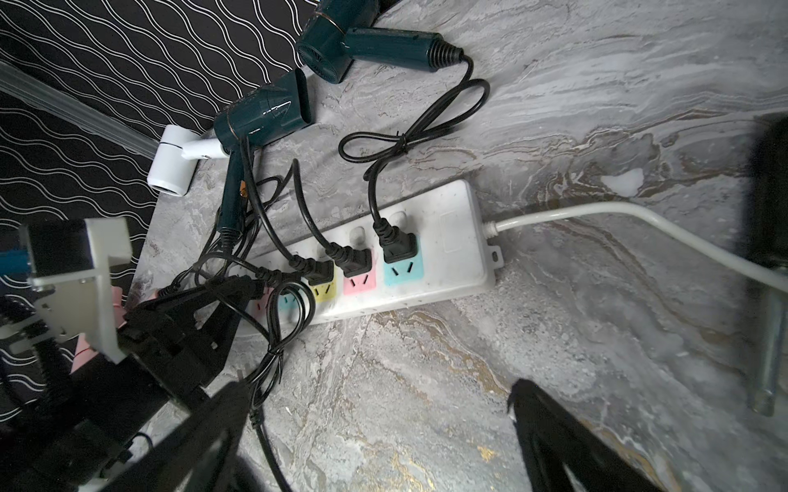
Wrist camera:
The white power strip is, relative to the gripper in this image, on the right.
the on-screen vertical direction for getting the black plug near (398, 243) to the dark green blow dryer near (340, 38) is up
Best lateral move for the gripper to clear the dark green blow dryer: right.
